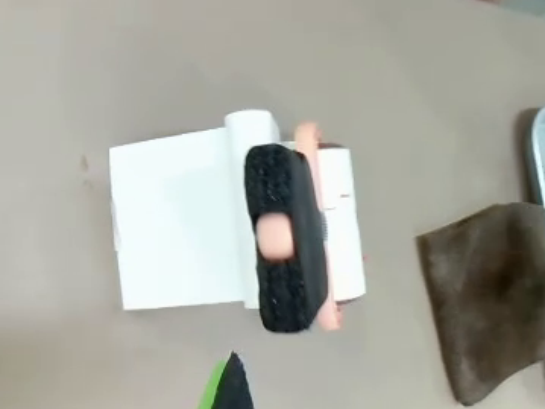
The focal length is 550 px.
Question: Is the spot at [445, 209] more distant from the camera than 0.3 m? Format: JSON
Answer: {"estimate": true}

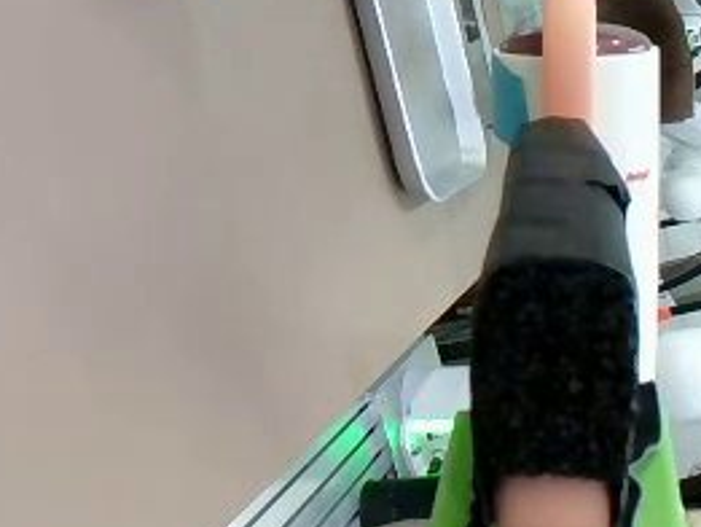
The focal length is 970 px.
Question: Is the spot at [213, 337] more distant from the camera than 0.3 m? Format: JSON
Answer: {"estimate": true}

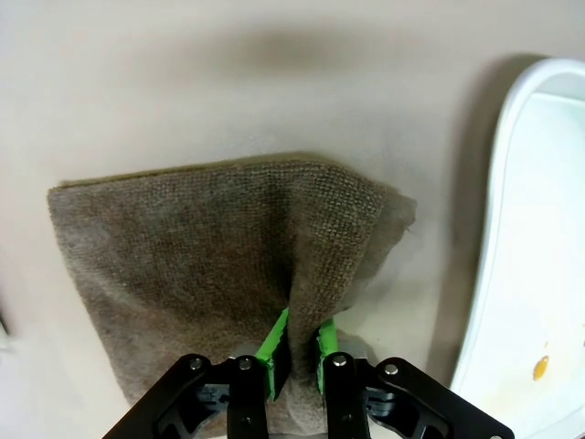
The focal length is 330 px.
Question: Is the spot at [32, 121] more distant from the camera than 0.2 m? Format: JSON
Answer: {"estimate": false}

